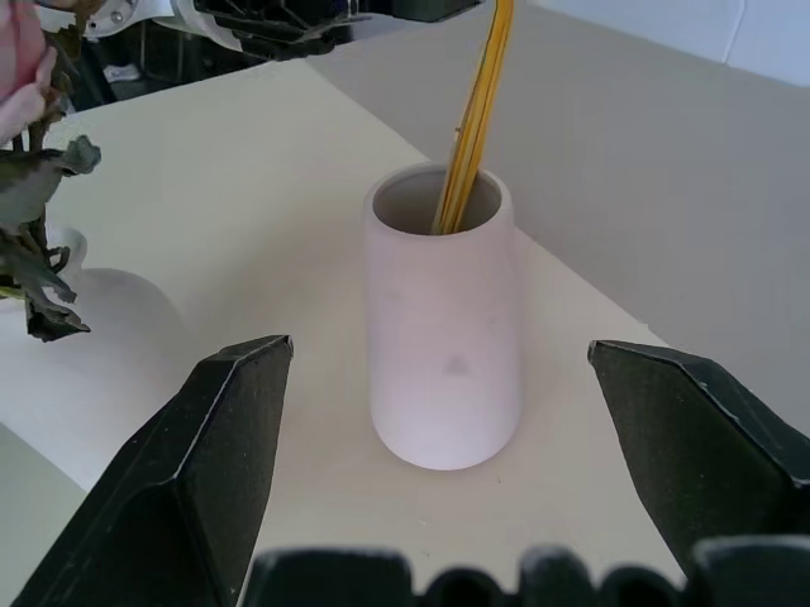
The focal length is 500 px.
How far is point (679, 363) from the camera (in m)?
0.075
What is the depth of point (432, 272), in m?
0.185
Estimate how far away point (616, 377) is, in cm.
9.5
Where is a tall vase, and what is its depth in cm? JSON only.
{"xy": [444, 318], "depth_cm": 19.6}
